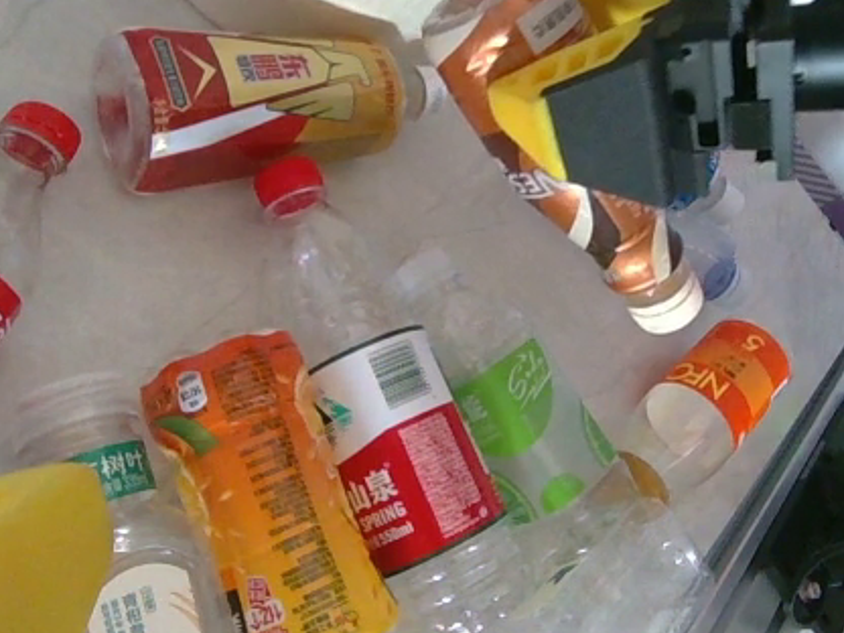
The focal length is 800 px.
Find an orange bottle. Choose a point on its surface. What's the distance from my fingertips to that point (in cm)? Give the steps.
Where the fingertips would meet: pixel (506, 505), depth: about 9.3 cm
Orange bottle: pixel (238, 496), depth: about 28.7 cm
Forward = object depth - fingertip depth = 28.7 - 9.3 = 19.4 cm
Right of the fingertips: about -9.6 cm
Down from the fingertips: about 7.1 cm
Distance = sqrt(forward^2 + right^2 + down^2) = sqrt(19.4^2 + (-9.6)^2 + 7.1^2) = 22.8 cm
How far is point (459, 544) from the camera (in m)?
0.32
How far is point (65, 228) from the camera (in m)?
0.35
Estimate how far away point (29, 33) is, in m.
0.39
